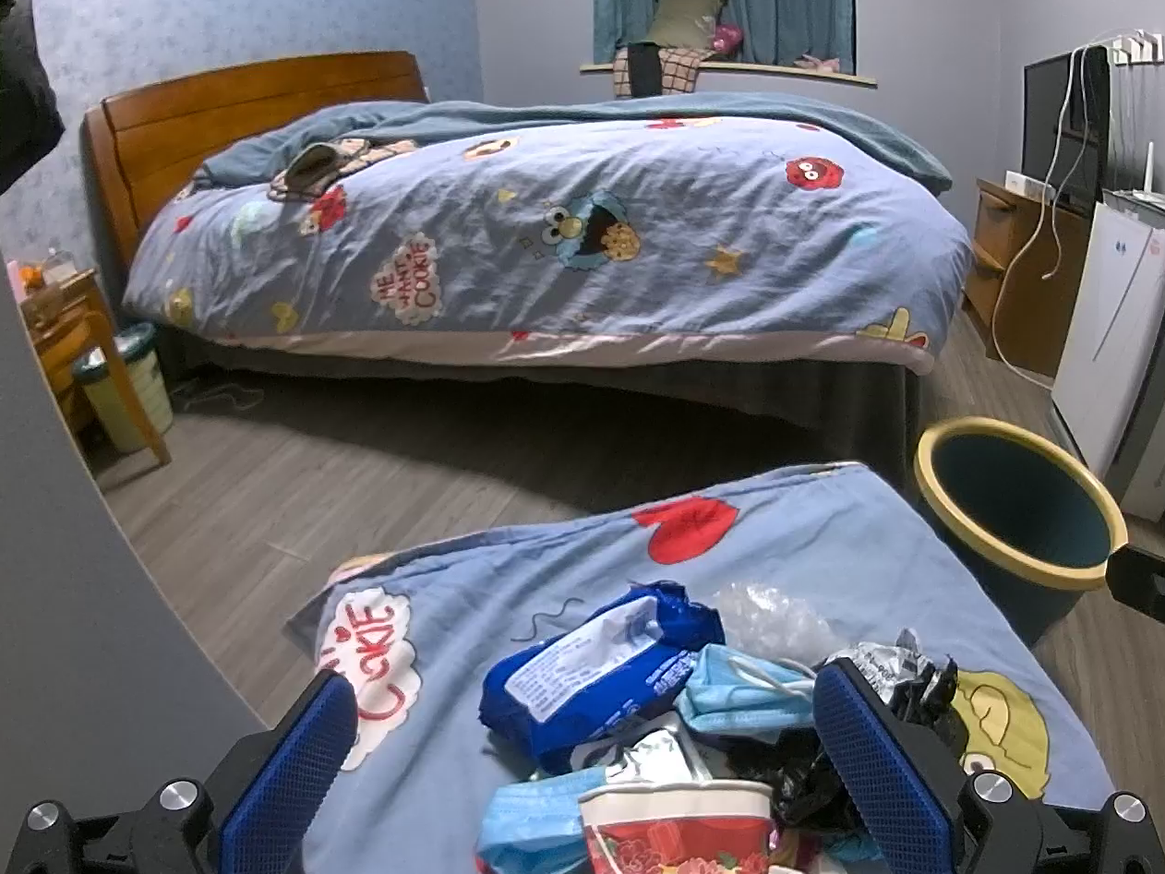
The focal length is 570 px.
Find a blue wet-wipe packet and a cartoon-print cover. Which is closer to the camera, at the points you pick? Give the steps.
Blue wet-wipe packet: pixel (564, 692), depth ≈ 29.5 cm
Cartoon-print cover: pixel (681, 230), depth ≈ 67.2 cm
Comparison: 29.5 < 67.2
Closer to the camera: blue wet-wipe packet
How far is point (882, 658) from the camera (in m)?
0.292
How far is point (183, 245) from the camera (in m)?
1.108
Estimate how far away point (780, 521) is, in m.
0.470
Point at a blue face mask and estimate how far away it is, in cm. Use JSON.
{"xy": [733, 692], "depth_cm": 28.7}
